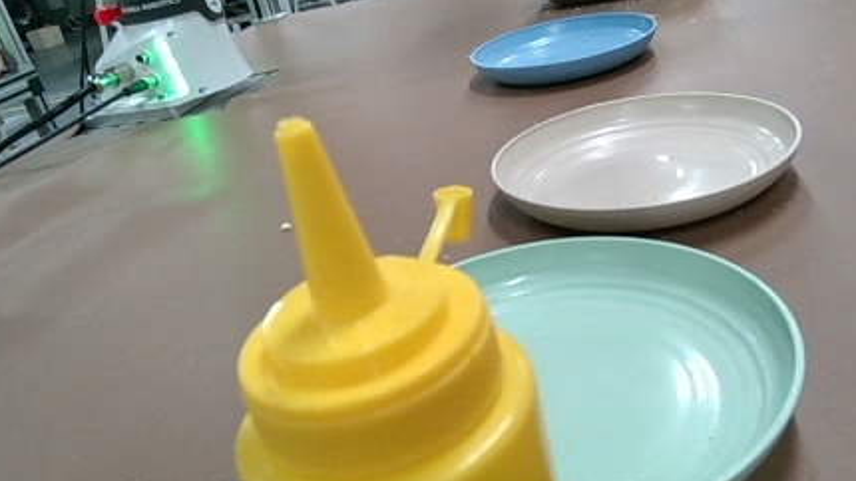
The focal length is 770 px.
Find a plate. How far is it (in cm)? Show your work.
Pixel: (634, 163)
Opposite edges: (497, 182), (799, 142)
Size in the image = √((799 − 497)² + (182 − 142)²) = 305 px
Real size ≈ 18.8 cm
Depth = focal length × real size / size in the image = 770 × 18.8 / 305 = 47.5 cm
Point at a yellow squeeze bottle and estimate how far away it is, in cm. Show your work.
Pixel: (395, 476)
Opposite edges: (238, 458), (533, 392)
Size in the image = √((533 − 238)² + (458 − 392)²) = 302 px
Real size ≈ 4.3 cm
Depth = focal length × real size / size in the image = 770 × 4.3 / 302 = 11.0 cm
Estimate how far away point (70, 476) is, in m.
0.344
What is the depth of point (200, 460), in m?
0.337
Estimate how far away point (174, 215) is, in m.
0.631
